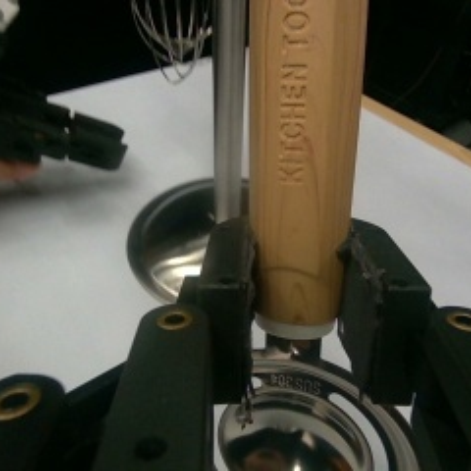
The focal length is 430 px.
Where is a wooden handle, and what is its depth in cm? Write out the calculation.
Location: (307, 148)
Edges: (250, 163), (354, 170)
Size in pixels = √((354 − 250)² + (170 − 163)²) = 104 px
Actual size ≈ 2.2 cm
Distance = focal length × actual size / size in pixels = 430 × 2.2 / 104 = 9.1 cm
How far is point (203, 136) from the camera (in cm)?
43.0
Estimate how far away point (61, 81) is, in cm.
118.5
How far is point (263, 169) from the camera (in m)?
0.089
